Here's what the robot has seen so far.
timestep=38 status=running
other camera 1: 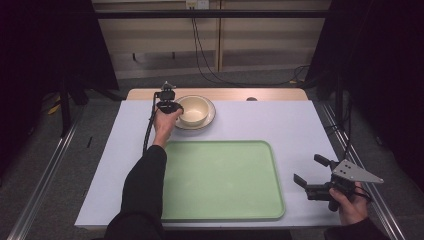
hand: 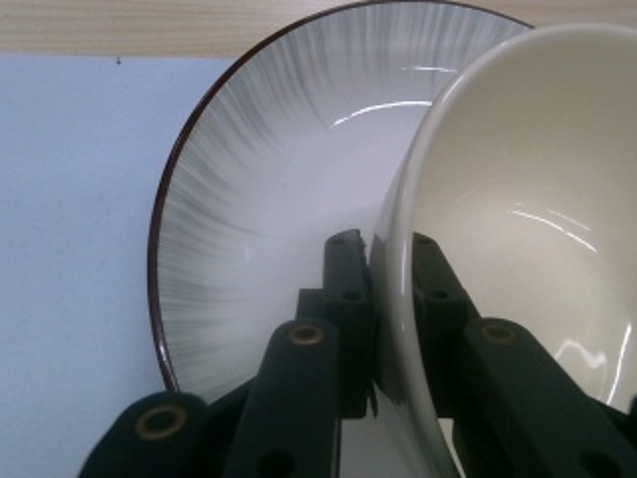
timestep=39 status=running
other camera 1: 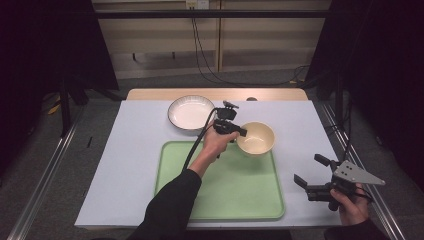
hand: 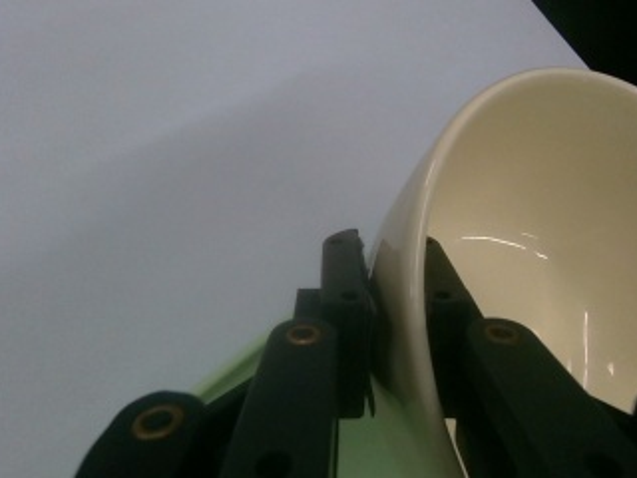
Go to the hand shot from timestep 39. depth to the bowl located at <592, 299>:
126 mm
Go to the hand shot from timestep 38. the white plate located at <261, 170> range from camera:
134 mm
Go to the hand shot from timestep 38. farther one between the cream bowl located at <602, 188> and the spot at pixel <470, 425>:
The cream bowl located at <602, 188>
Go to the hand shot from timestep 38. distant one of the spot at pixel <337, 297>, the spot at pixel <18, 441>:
The spot at pixel <18, 441>
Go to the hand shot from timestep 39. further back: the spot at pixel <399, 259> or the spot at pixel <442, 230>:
The spot at pixel <442, 230>
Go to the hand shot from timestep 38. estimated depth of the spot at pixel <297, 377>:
61 mm
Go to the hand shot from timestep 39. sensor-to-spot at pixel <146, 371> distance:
134 mm
